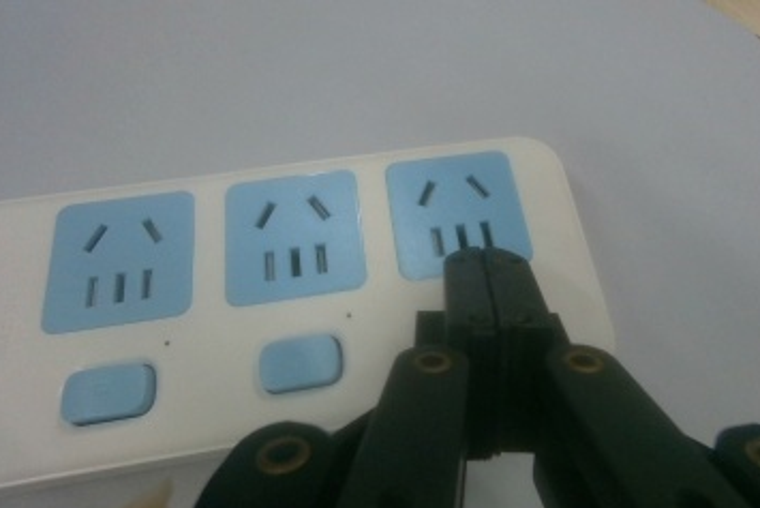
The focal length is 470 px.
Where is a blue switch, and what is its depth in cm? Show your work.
Location: (108, 391)
Opposite edges: (62, 400), (156, 387)
Apparent size = sqrt((156 - 62)**2 + (400 - 387)**2) = 95 px
True size ~ 2.0 cm
Depth = focal length * true size / apparent size = 470 * 2.0 / 95 = 9.9 cm
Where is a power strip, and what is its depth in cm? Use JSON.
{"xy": [206, 301], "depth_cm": 11.2}
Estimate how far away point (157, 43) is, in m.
0.179
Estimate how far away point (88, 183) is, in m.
0.155
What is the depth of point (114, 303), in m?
0.111
